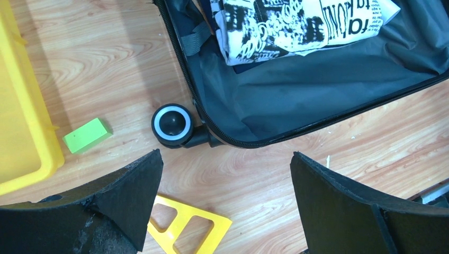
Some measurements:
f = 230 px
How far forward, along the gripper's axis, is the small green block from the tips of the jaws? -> 0.098 m.
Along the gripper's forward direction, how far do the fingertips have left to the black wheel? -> 0.110 m along the approach axis.
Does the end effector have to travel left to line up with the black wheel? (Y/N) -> Y
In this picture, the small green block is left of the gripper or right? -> Left.
